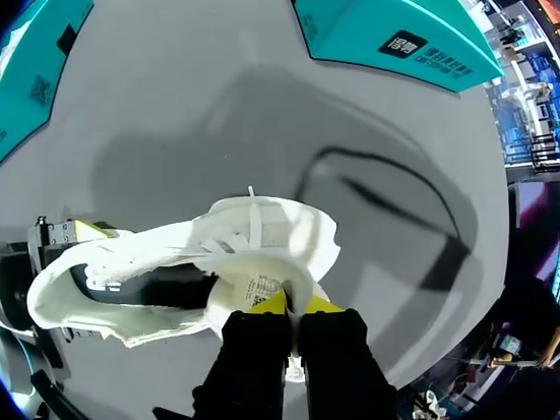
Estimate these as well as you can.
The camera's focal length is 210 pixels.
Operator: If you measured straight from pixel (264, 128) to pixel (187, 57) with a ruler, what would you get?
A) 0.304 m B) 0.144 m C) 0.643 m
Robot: B
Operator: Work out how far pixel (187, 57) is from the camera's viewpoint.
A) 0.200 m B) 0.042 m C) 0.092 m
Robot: A
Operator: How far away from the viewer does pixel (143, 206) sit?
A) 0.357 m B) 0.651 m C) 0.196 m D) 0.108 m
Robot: C
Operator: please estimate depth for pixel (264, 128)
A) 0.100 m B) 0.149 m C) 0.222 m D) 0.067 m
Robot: C
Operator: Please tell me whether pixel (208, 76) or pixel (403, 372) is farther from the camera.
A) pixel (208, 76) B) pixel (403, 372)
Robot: B
